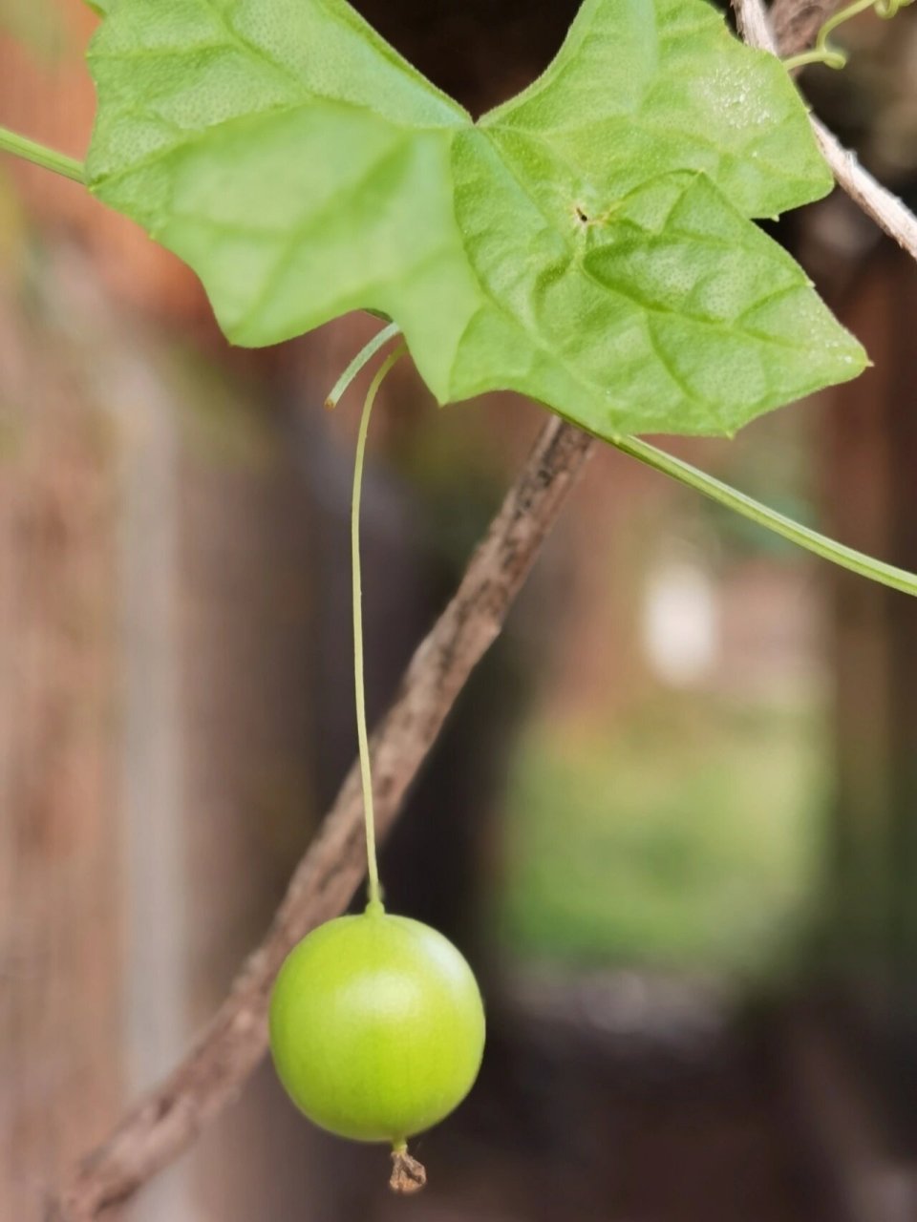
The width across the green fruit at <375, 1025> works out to 1.2 cm.
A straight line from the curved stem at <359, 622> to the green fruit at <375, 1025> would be 2.3 cm long.
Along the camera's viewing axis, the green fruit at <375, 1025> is 10.6 cm out.
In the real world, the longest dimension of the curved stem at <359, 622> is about 3.2 cm.
